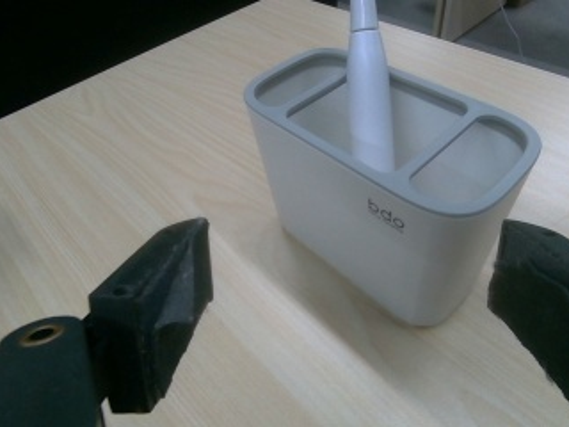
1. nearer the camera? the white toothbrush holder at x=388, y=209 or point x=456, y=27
white toothbrush holder at x=388, y=209
